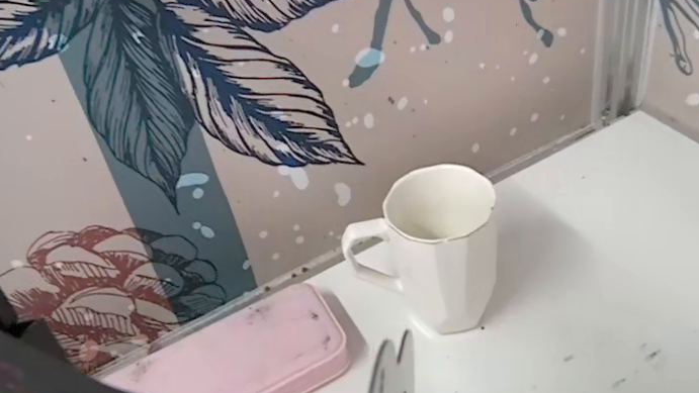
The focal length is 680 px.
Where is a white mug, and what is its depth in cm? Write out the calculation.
Pixel: (445, 257)
Opposite edges: (387, 196), (493, 290)
Apparent size = √((493 - 387)² + (290 - 196)²) = 142 px
Physical size ≈ 10.7 cm
Depth = focal length · physical size / apparent size = 680 · 10.7 / 142 = 51.2 cm
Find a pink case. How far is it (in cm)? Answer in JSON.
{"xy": [246, 351], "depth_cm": 54.9}
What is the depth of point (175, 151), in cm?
59.3
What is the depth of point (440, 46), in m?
0.664
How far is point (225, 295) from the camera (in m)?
0.690
